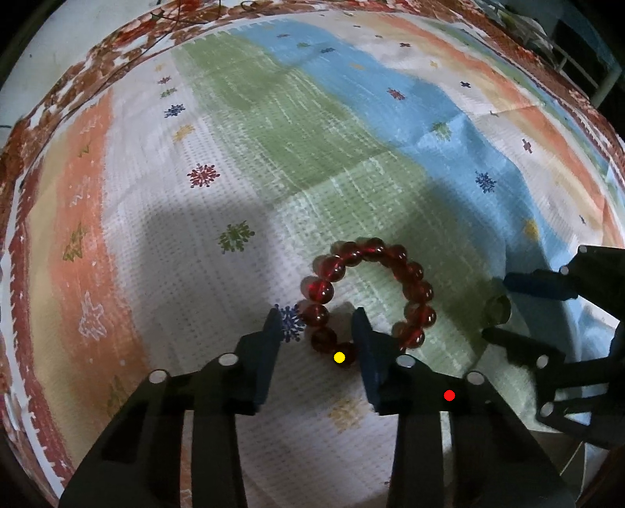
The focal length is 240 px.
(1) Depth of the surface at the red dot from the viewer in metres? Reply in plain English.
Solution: The distance from the camera to the surface at the red dot is 0.061 m.
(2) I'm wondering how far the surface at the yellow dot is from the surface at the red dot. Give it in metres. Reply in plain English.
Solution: Going straight from the surface at the red dot to the surface at the yellow dot covers 0.062 m.
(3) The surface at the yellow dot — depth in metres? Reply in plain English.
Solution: Judging by eye, the surface at the yellow dot is 0.114 m from the camera.
